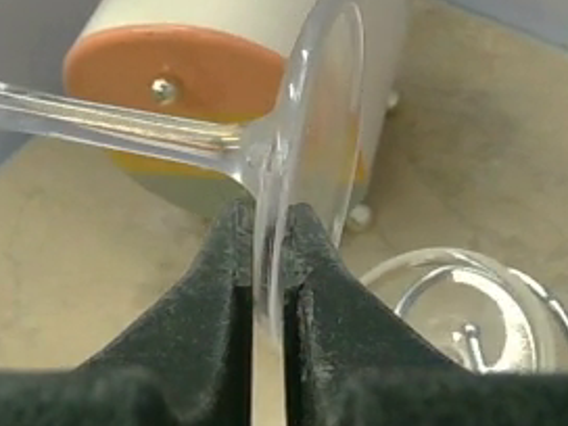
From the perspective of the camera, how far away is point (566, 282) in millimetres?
608

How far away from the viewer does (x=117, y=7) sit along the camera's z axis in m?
0.56

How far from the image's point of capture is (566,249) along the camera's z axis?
0.62 meters

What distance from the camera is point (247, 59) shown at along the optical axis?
52.2cm

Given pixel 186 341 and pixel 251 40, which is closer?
pixel 186 341

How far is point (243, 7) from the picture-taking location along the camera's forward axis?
527 mm

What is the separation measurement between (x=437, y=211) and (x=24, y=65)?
0.51 meters

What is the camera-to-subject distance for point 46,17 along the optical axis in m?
0.91

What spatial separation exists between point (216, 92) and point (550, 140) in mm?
295

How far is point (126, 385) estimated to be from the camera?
37mm

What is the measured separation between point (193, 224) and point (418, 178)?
21.1 cm

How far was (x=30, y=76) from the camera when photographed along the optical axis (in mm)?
927

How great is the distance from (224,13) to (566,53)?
1.157ft

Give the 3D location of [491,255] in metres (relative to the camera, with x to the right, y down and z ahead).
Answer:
(0.161, 0.032, 0.642)

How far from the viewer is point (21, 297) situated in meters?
0.79

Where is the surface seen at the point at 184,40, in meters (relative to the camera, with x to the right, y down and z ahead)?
(-0.064, -0.112, 0.524)

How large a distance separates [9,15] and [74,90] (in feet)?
1.08

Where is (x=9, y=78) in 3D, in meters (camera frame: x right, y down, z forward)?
(-0.310, -0.152, 0.912)

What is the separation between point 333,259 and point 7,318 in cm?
72.1
